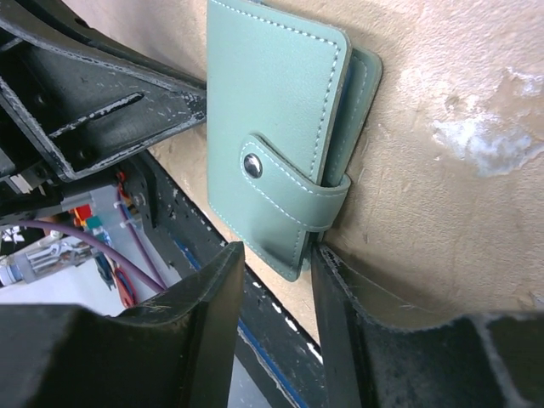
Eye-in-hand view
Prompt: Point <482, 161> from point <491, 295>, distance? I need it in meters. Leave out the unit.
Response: 0.040

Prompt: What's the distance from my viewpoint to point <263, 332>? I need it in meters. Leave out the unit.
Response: 0.231

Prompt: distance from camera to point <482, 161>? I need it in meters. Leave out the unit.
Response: 0.085

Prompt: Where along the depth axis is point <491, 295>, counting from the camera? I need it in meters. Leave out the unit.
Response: 0.096

